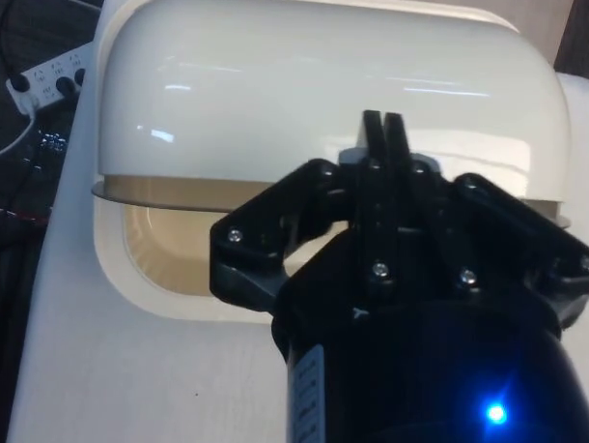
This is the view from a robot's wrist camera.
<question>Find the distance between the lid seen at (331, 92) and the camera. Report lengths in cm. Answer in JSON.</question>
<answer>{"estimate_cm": 34.1}</answer>
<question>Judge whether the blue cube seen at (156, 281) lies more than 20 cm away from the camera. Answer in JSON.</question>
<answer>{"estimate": null}</answer>
